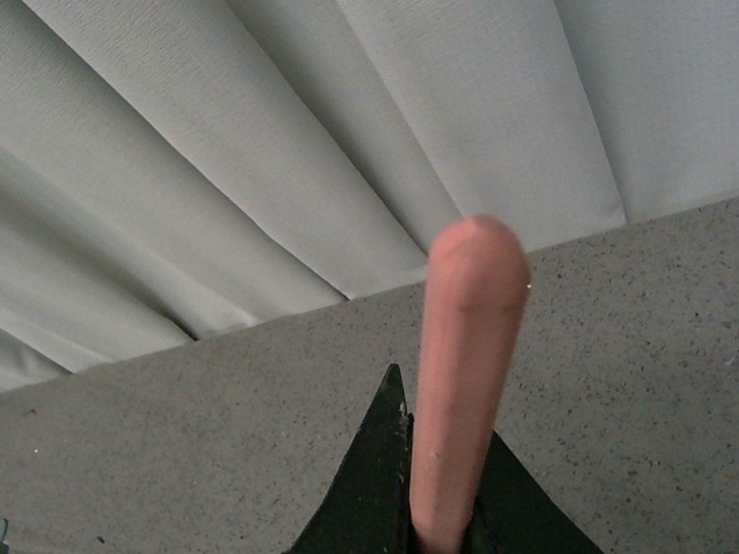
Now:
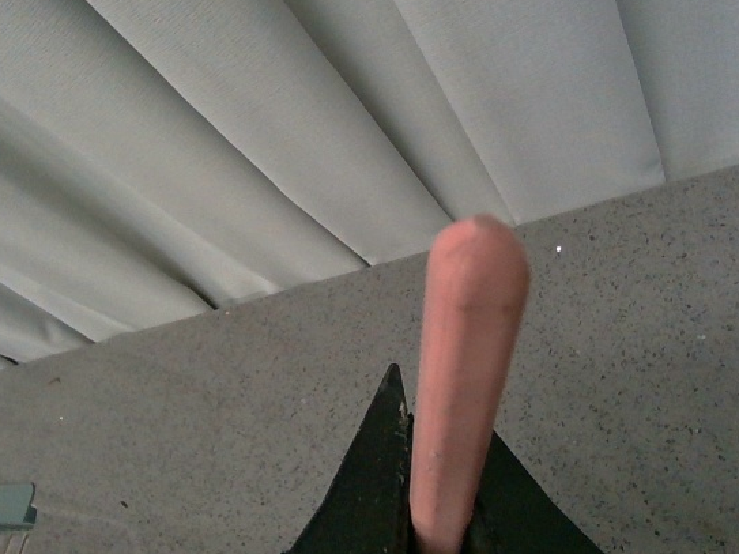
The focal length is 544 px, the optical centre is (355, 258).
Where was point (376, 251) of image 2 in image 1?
[354, 285]
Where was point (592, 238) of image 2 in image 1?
[559, 277]
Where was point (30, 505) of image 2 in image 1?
[2, 542]
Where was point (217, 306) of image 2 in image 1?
[197, 338]
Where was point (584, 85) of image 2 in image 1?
[548, 137]
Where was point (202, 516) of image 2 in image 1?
[180, 551]
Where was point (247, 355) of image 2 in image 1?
[227, 388]
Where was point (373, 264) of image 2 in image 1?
[351, 298]
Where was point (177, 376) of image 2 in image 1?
[157, 408]
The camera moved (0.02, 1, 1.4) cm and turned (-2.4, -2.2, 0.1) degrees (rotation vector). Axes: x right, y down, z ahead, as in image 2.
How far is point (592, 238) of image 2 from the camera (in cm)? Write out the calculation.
In image 1: (559, 277)
Lens distortion: small
Without the rotation = (559, 277) rotated by (2.4, 2.2, -0.1) degrees = (583, 254)
Disparity in y = 254 - 238 = 16 px
Pixels from centre = 254 - 258 = -4 px
Depth = (focal length * move down - pixels from centre * move ahead) / disparity = (544 * 1 - (-4) * 1.4) / 16 = (544 - (-5.6)) / 16 = 549.6 / 16 = 34.4 cm
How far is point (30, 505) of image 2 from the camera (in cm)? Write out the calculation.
In image 1: (2, 542)
Lens distortion: small
Without the rotation = (2, 542) rotated by (2.4, 2.2, -0.1) degrees = (38, 508)
Disparity in x = 38 - 30 = 8 px, too small to triangulate
Depth ≈ 53.0 cm
